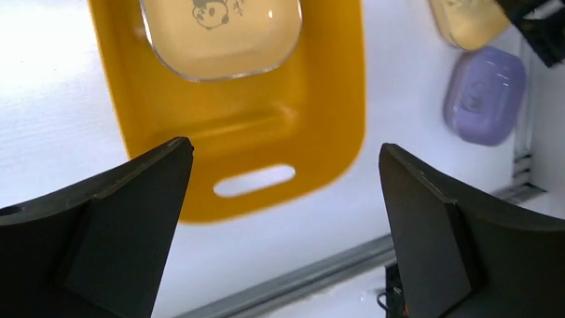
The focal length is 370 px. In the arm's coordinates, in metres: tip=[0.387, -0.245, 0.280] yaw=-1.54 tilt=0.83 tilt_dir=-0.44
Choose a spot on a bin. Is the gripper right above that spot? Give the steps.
Bin: pixel (317, 93)
Going straight down, the gripper lands at: (184, 84)
Error right in the picture ≈ 0.138 m
Error up in the picture ≈ -0.012 m
Picture right, in the arm's axes = (cos(yaw), sin(yaw)) = (cos(-1.54), sin(-1.54)) = (0.031, -1.000)
Picture up, in the arm's axes = (-sin(yaw), cos(yaw)) = (1.000, 0.031)
Move = error right · picture right + error up · picture up = 0.138 · (0.031, -1.000) + (-0.012) · (1.000, 0.031) = (-0.008, -0.138) m
Target = tip + move = (0.387, -0.245) + (-0.008, -0.138) = (0.379, -0.383) m
Distance to move = √((-0.008)² + (-0.138)²) = 0.138 m
Lined up (within 0.02 m)? 0.138 ≥ 0.02, so no
